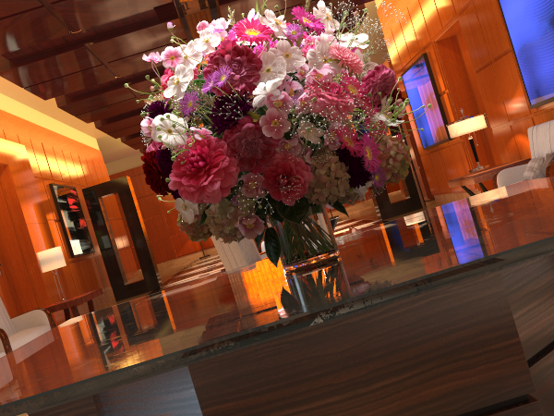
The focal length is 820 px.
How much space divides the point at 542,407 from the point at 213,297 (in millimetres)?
746

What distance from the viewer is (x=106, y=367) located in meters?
1.21

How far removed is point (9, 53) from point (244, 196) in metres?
7.88

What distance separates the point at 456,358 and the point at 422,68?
497 inches

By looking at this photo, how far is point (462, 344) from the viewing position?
1306 millimetres

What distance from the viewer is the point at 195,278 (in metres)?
16.9

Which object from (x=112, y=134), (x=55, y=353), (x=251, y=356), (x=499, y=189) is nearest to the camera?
(x=251, y=356)

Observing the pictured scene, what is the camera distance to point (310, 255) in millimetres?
1907

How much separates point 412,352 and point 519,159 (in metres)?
9.49

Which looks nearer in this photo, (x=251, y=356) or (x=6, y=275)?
(x=251, y=356)

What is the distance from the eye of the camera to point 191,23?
13.3m

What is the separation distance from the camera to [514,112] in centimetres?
998

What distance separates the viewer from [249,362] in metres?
1.30

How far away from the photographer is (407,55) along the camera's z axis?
14420mm

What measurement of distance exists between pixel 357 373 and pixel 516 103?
29.8ft

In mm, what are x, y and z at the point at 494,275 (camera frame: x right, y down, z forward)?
(346, 108, 1308)

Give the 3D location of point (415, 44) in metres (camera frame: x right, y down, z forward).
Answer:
(2.30, -2.70, 13.65)

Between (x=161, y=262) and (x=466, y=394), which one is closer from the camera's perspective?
(x=466, y=394)

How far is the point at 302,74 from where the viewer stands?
180 cm

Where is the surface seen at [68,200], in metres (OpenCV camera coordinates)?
(-4.16, -0.16, 16.27)

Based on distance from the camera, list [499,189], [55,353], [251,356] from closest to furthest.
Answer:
[251,356] < [55,353] < [499,189]

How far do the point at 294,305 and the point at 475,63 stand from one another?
10194mm
